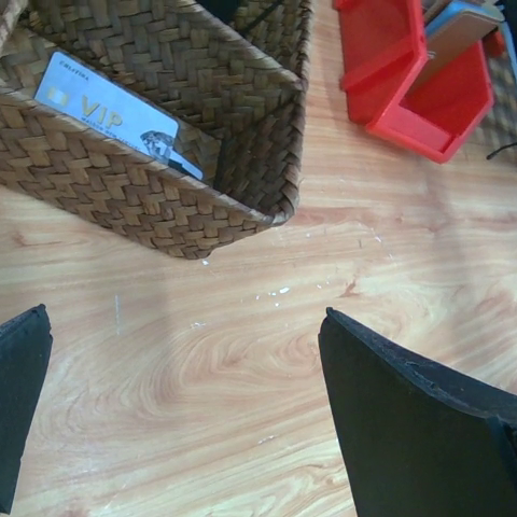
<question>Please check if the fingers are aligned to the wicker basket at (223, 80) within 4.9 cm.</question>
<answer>Yes.</answer>
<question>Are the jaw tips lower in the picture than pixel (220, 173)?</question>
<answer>Yes.</answer>
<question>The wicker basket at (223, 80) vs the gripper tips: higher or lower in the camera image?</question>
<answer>Higher.</answer>
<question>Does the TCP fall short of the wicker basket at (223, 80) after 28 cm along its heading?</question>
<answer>No.</answer>
